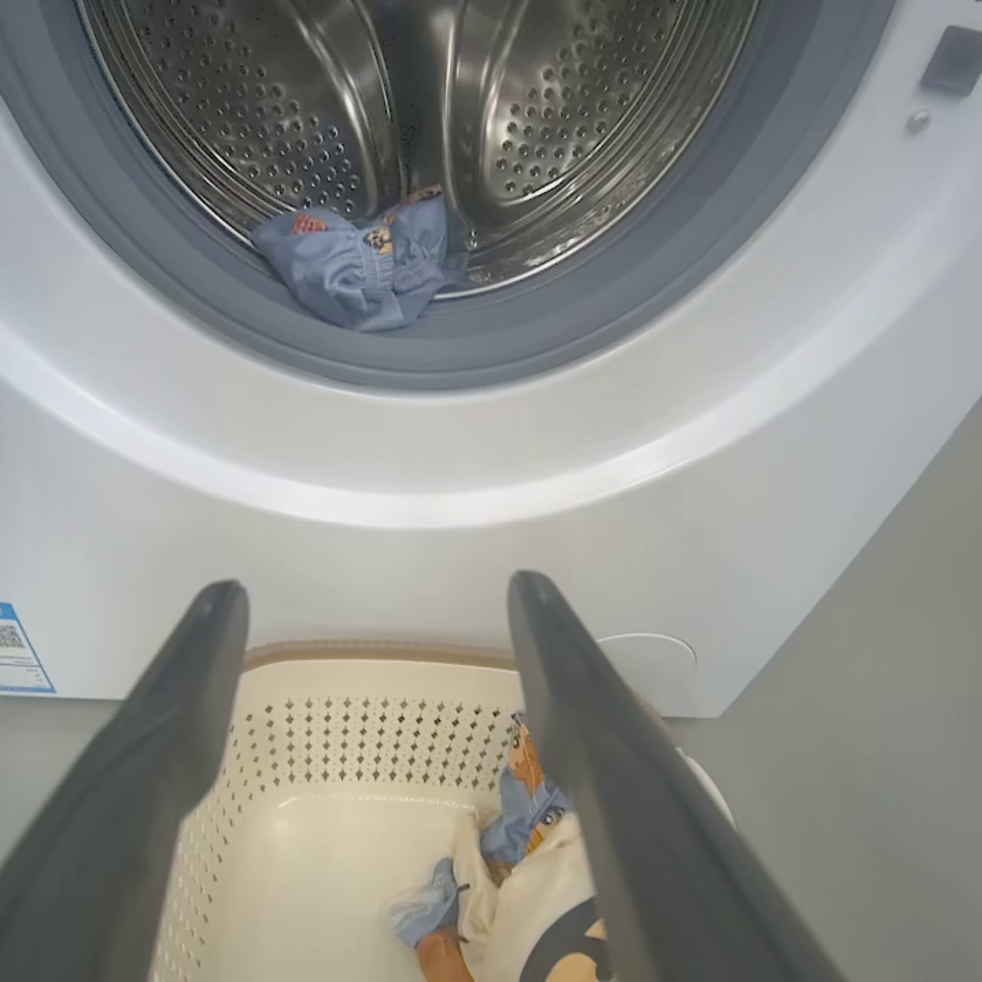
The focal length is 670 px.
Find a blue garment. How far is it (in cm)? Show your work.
Pixel: (364, 277)
Opposite edges: (348, 221), (359, 330)
Size in pixels = √((359 − 348)² + (330 − 221)²) = 110 px
True size ≈ 5.4 cm
Distance from the camera = focal length × true size / size in pixels = 670 × 5.4 / 110 = 32.9 cm
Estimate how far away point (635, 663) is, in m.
0.482
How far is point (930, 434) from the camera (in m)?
0.345
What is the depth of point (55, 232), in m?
0.283
